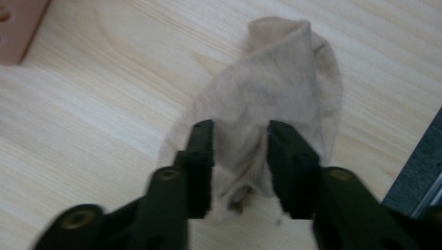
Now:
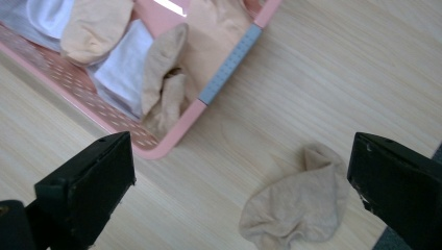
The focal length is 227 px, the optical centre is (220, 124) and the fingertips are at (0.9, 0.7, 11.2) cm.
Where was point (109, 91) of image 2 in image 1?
out of view
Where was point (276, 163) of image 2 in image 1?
[205, 67]
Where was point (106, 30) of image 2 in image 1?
out of view
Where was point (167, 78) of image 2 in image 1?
out of view
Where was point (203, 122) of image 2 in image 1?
[62, 11]
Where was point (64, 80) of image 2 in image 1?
out of view
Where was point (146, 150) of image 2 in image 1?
out of view
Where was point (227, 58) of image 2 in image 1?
out of view
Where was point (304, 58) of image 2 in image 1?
out of view
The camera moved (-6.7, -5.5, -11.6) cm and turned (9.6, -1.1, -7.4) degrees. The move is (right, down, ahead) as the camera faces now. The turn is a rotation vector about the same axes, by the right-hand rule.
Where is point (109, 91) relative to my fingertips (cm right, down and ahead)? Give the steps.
In image 1: out of view, so can't triangulate
Estimated depth ~ 24.5 cm
Right of the camera = (x - centre x) * depth / focal length = (109 - 220) * 24.5 / 227 = -12.0 cm
Down from the camera = (y - centre y) * depth / focal length = (91 - 124) * 24.5 / 227 = -3.6 cm
Offset = (right, down, depth) - fingertips = (-12.0, -3.6, 24.5) - (0.9, 0.7, 11.2) = (-12.9, -4.3, 13.3) cm
Between the fingers? no
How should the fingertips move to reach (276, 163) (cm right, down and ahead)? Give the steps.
In image 1: (205, 67)
Lens distortion: small
With the camera's turn undone = (205, 67) rotated by (-9.6, 1.1, 7.4) degrees = (215, 105)
Disparity in x = 215 - 276 = -61 px
Pixels from centre = 215 - 220 = -5 px
Depth = (focal length * move right - pixels from centre * move ahead) / disparity = (227 * (-6.7) - (-5) * (-11.6)) / (-61) = (-1520.9 - 58) / (-61) = -1578.9 / (-61) = 25.9 cm
Right of the camera = (x - centre x) * depth / focal length = (276 - 220) * 25.9 / 227 = 6.4 cm
Down from the camera = (y - centre y) * depth / focal length = (163 - 124) * 25.9 / 227 = 4.4 cm
Offset = (right, down, depth) - fingertips = (6.4, 4.4, 25.9) - (0.9, 0.7, 11.2) = (5.5, 3.7, 14.7) cm
Between the fingers? no
